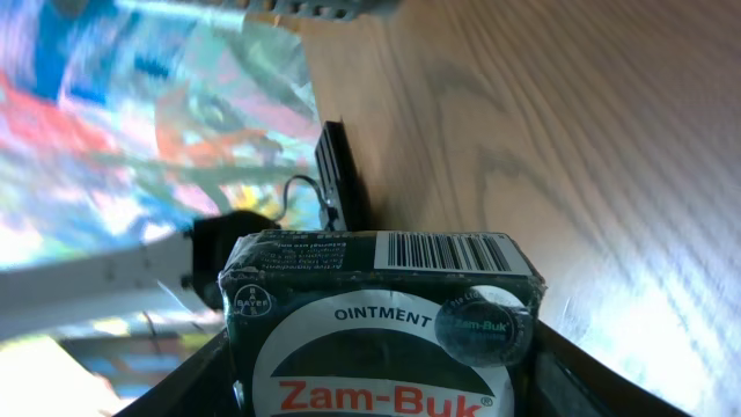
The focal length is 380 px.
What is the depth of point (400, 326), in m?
0.07
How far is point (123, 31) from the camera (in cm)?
70.8
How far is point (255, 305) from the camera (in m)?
0.07
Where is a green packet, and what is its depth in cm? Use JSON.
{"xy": [382, 319], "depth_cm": 7.2}
